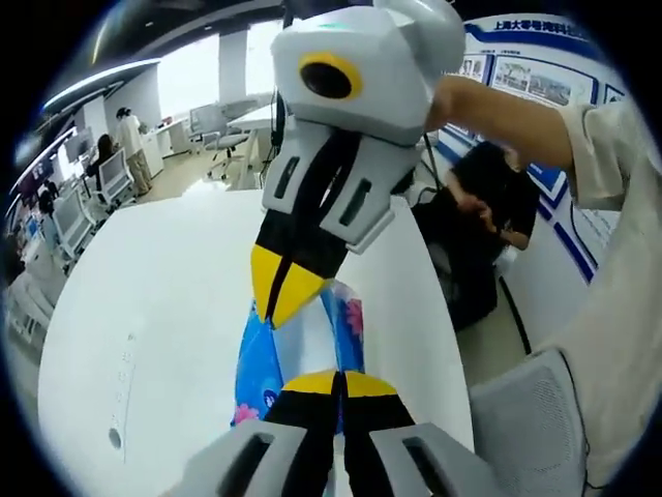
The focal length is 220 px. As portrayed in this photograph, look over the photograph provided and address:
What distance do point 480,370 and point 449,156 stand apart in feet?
7.223

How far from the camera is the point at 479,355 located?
3.528 ft

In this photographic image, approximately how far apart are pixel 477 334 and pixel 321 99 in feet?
4.887

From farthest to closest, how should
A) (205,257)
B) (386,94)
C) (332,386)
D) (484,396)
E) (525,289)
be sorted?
1. (525,289)
2. (205,257)
3. (484,396)
4. (332,386)
5. (386,94)

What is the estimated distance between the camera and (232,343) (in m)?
0.292

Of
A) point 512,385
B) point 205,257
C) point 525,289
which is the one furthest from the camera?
point 525,289

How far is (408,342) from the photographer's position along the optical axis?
12.62 inches

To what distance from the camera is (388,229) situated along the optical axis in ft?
1.633

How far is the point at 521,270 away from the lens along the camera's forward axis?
1.199 meters

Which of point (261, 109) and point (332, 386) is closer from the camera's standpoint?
point (332, 386)

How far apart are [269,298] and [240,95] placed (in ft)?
14.130

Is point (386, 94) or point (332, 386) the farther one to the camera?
point (332, 386)

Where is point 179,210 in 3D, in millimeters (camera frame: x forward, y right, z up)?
(503, -485, 180)

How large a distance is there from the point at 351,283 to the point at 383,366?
156 mm

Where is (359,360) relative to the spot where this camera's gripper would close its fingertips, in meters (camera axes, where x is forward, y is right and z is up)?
(0.001, 0.014, -0.005)

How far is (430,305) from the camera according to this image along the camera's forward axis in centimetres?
36.8

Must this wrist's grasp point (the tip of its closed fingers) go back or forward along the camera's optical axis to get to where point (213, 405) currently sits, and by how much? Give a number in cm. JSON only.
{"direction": "forward", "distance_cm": 10.1}

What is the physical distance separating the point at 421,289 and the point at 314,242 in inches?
12.88

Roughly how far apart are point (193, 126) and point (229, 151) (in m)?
1.631

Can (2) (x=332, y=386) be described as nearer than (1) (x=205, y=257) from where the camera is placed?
Yes

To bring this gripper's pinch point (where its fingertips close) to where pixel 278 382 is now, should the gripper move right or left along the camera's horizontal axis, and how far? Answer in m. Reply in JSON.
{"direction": "left", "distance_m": 0.035}

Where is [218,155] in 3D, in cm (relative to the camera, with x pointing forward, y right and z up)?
(255.6, -183.6, 171.9)

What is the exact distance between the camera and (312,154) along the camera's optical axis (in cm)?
10.6

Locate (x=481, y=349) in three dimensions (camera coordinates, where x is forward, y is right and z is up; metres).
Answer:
(1.102, 0.881, -0.494)

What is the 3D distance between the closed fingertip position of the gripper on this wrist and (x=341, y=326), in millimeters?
19

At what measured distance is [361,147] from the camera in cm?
9.9

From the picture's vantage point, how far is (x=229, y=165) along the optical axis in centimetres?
235.3
